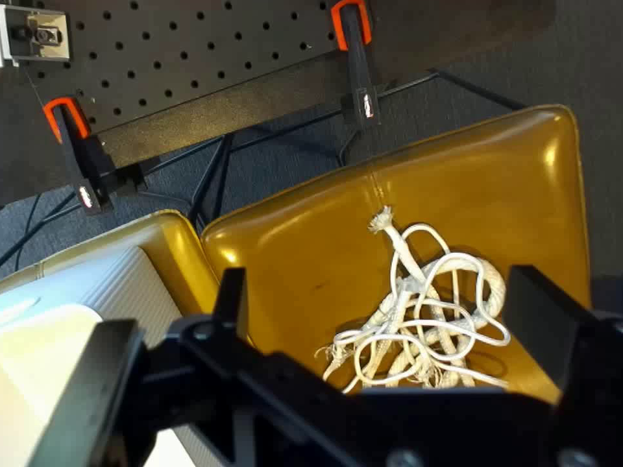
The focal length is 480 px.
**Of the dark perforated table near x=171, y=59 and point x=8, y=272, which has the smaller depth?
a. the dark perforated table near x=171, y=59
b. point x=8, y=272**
a.

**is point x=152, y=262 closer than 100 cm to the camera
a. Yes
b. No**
a.

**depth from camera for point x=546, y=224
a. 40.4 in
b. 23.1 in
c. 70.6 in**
b.

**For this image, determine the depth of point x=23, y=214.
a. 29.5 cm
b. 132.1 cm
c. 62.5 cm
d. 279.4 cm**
b.

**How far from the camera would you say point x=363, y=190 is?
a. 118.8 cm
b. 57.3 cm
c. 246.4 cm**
b.

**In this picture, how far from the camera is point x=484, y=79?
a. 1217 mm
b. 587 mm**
a.

